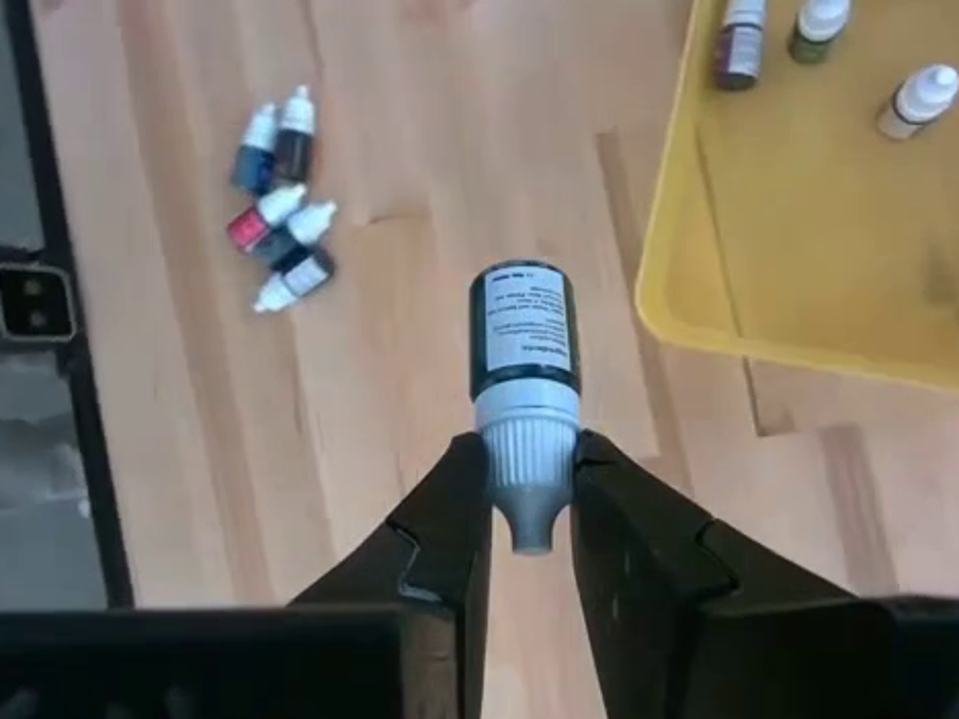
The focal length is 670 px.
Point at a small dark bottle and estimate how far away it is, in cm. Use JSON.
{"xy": [292, 166], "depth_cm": 34.4}
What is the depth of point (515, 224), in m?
0.33
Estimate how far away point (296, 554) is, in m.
0.37
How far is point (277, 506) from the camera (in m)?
0.37
